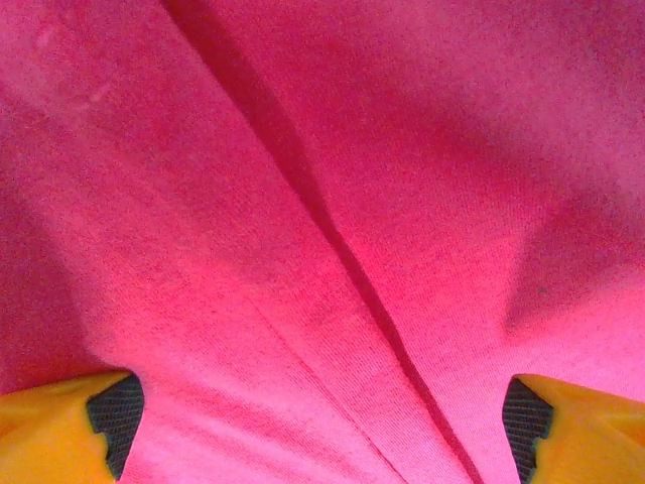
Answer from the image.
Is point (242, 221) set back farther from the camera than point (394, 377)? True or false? false
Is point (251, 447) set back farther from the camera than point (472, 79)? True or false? true
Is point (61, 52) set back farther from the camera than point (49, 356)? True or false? false
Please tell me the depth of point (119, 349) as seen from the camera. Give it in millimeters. 89
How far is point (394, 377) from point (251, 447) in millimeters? 46
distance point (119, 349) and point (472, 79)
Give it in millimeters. 92
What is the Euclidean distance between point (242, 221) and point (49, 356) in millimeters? 54
